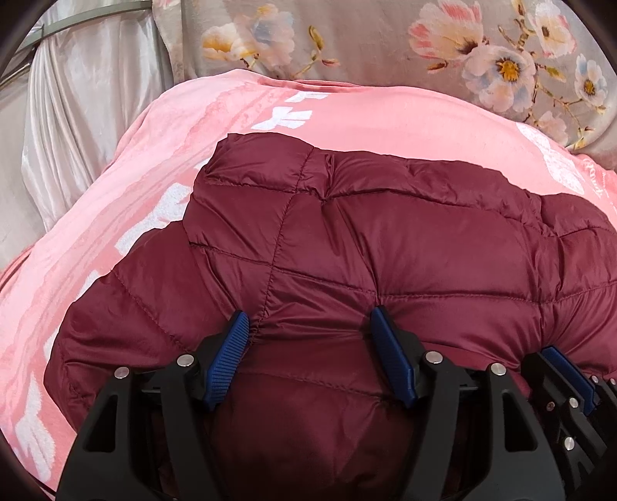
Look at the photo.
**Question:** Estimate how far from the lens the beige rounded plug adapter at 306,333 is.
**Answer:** I can't spot any beige rounded plug adapter.

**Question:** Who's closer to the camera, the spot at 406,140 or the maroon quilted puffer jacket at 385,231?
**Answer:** I'd say the maroon quilted puffer jacket at 385,231.

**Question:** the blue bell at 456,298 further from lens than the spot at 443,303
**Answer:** I'd need a view that shows the blue bell, and this one doesn't.

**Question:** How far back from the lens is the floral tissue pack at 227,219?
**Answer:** I can't spot any floral tissue pack.

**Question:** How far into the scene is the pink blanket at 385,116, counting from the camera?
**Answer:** 0.360 m.

